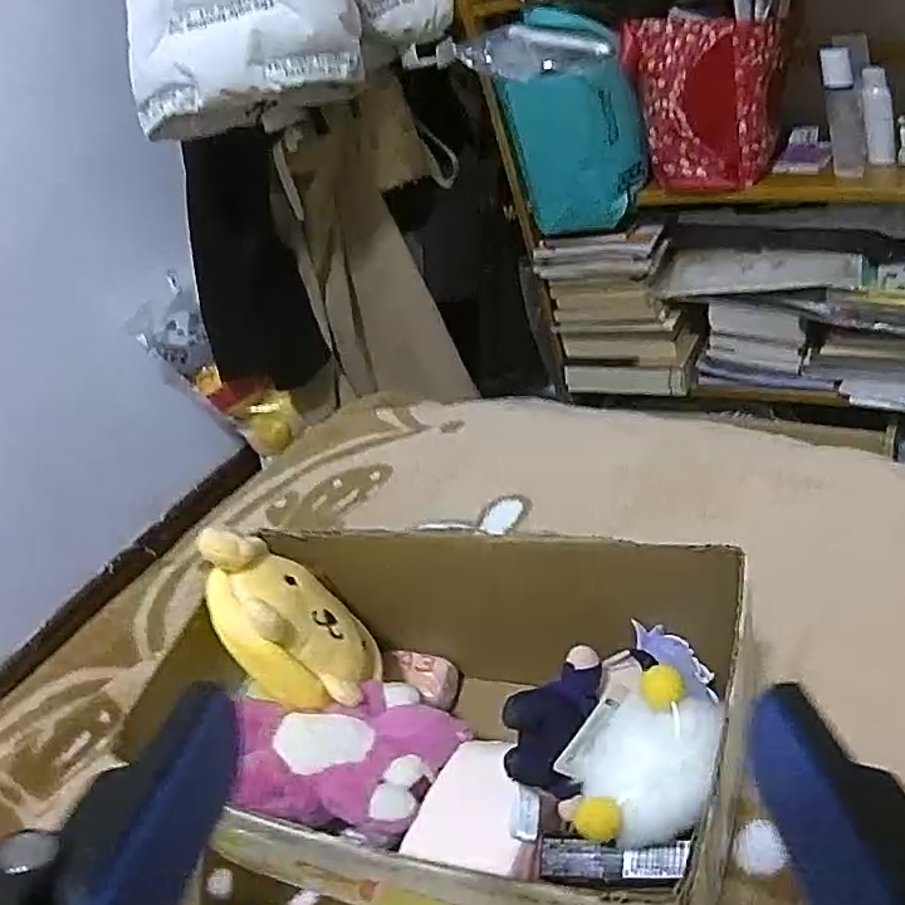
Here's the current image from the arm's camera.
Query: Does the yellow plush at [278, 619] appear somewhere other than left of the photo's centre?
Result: no
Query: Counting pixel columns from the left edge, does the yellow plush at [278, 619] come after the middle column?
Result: no
